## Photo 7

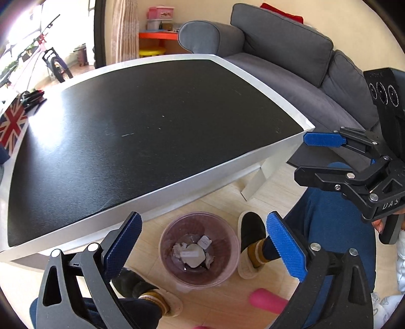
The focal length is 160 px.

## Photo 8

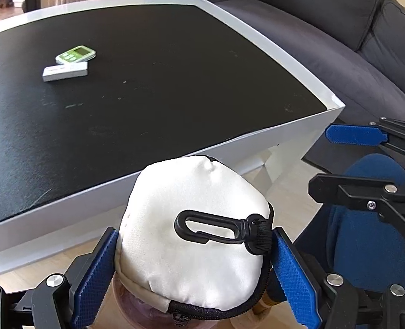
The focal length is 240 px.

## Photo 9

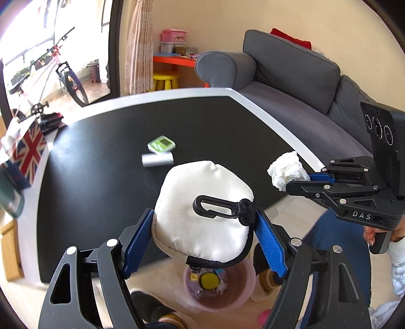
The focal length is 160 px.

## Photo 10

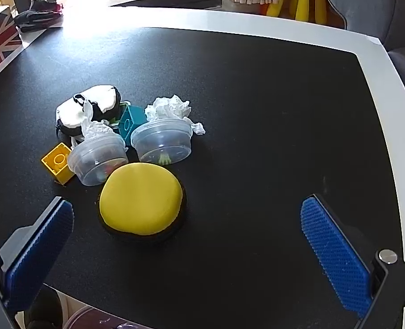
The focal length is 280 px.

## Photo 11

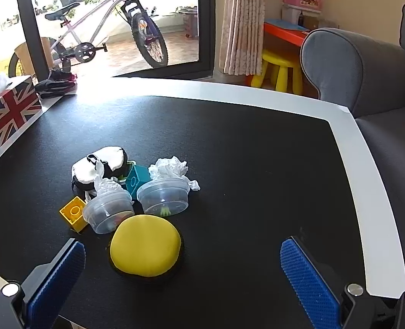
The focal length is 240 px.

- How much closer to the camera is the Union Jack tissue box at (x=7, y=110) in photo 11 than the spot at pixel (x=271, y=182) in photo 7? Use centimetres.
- 39.8 cm
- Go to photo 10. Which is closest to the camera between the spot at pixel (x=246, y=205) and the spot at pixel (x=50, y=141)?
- the spot at pixel (x=246, y=205)
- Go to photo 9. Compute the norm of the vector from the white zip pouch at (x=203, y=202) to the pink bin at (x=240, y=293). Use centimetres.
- 45.6 cm
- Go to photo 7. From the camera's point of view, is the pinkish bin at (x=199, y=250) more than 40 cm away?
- yes
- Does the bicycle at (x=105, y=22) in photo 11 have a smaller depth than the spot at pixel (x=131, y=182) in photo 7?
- no
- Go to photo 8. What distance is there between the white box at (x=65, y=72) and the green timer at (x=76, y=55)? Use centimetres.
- 4.7 cm
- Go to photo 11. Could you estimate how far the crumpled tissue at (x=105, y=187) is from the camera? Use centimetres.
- 25.5 cm
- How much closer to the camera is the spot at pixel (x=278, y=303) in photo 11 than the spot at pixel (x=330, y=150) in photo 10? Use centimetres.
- 8.8 cm
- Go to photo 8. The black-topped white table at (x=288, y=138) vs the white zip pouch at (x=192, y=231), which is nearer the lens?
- the white zip pouch
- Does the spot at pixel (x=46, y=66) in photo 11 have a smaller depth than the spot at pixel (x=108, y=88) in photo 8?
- no
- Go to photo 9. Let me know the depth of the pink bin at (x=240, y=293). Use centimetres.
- 36.5 cm
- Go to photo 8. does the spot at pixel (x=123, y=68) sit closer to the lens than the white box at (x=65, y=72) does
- no
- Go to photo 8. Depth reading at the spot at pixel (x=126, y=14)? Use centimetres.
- 39.8 cm
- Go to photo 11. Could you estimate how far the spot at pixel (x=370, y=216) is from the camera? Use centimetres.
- 27.3 cm
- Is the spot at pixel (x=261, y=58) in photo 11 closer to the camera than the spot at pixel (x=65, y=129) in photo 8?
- no
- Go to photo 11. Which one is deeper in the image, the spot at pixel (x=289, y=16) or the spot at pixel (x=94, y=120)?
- the spot at pixel (x=289, y=16)
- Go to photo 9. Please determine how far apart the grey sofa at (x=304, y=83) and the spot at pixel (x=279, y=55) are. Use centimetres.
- 27.1 cm
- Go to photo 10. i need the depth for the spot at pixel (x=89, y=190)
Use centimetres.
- 26.3 cm
